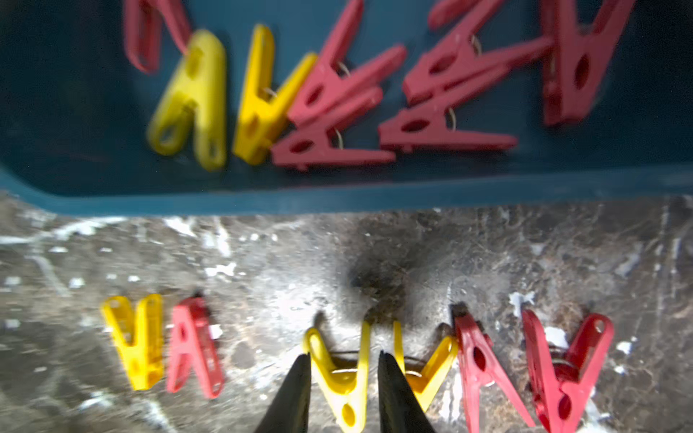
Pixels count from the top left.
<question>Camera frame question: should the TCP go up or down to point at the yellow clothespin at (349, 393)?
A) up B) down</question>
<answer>B)</answer>
